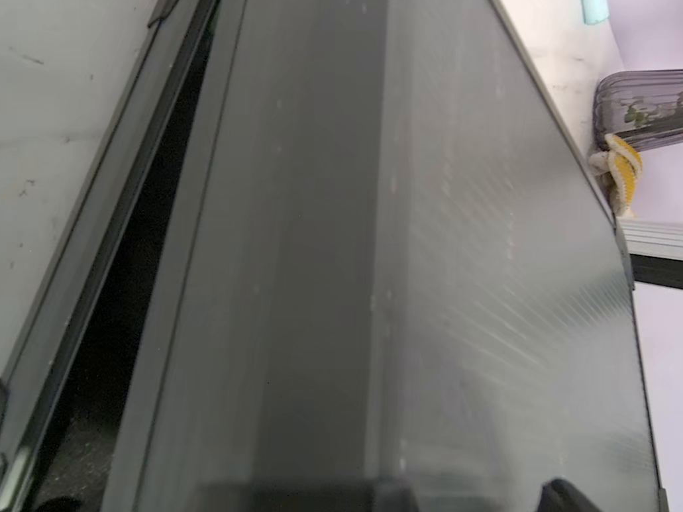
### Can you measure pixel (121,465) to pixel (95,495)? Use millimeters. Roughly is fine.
About 64 millimeters

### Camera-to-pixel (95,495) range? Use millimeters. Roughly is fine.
About 132 millimeters

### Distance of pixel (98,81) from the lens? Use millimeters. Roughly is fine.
About 163 millimeters

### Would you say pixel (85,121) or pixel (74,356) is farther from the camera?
Pixel (85,121)

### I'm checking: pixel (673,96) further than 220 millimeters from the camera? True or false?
True

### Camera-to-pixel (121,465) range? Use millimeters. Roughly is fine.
About 84 millimeters

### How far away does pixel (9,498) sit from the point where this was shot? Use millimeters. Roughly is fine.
About 112 millimeters

